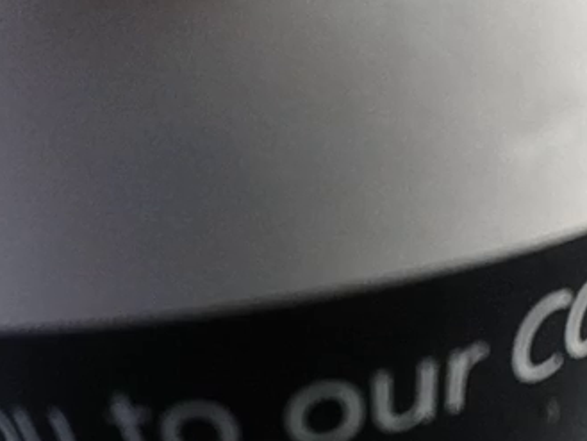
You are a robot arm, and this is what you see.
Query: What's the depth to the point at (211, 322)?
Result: approximately 3.9 cm
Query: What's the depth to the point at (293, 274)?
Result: approximately 3.9 cm
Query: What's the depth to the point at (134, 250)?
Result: approximately 3.8 cm
